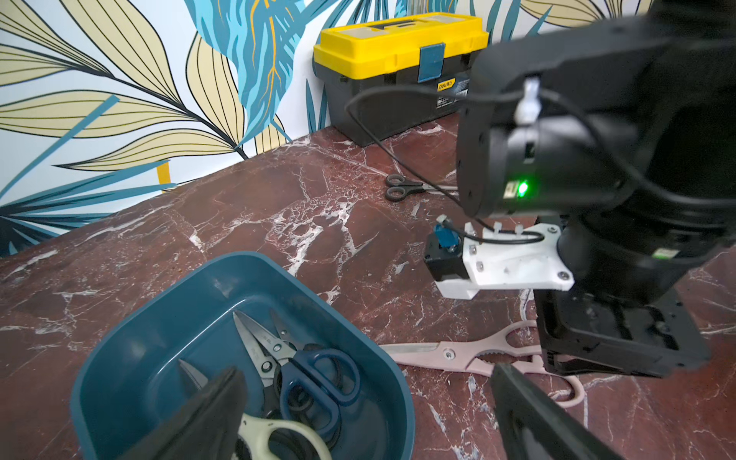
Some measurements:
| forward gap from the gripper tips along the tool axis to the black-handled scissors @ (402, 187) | 36.2 cm |
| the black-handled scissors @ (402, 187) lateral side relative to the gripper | right |
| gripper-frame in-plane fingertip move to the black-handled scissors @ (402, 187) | right: 6.1 cm, then down: 5.3 cm |
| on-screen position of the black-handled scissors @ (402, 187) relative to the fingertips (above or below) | above |
